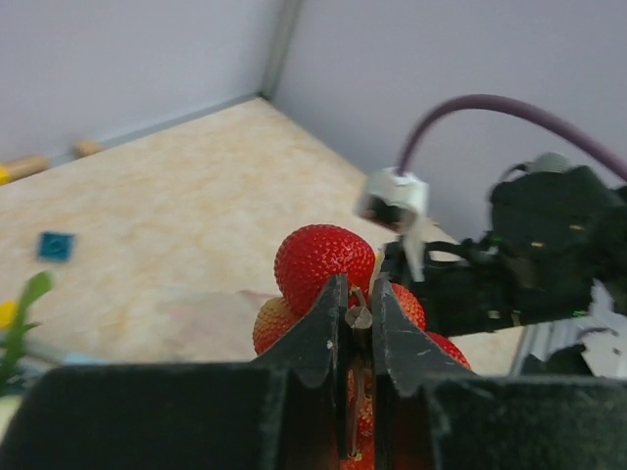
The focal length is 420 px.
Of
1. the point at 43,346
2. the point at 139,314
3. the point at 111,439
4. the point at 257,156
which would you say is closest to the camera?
the point at 111,439

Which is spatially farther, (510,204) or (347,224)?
(347,224)

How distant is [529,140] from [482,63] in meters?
0.159

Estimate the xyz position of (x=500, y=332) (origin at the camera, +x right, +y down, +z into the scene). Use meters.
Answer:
(0.317, 0.166, 0.688)

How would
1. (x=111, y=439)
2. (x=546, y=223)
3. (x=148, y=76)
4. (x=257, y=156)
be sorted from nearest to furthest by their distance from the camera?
1. (x=111, y=439)
2. (x=546, y=223)
3. (x=148, y=76)
4. (x=257, y=156)

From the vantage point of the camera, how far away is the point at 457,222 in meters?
0.872

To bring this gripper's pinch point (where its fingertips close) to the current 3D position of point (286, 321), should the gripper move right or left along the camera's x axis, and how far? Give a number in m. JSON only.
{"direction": "left", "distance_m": 0.027}

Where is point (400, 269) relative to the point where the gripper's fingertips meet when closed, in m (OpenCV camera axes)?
(0.046, 0.006, 0.153)

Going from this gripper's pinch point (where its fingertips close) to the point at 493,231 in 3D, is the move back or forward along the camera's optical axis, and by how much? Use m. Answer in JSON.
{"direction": "forward", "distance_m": 0.085}

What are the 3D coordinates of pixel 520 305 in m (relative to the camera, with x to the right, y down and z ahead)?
(0.143, 0.049, 0.278)

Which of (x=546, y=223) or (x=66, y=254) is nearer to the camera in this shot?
(x=546, y=223)

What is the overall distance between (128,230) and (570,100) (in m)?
0.702

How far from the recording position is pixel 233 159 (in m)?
0.772

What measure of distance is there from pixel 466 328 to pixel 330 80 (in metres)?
0.711

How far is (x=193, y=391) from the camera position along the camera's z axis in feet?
0.111

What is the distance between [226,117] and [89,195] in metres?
0.321

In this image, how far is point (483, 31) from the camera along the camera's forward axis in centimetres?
67.6

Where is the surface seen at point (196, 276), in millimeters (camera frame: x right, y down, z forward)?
(-154, 56, 585)

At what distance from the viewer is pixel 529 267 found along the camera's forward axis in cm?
23.3

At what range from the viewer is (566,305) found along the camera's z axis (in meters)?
0.268

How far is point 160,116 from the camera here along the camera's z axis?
0.783m

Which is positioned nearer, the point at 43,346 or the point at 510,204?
the point at 510,204

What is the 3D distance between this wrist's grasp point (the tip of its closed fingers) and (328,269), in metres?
0.017

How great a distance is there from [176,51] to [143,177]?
220 millimetres

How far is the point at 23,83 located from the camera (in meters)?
0.558

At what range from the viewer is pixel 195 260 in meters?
0.603

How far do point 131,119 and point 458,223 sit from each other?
64.3 cm
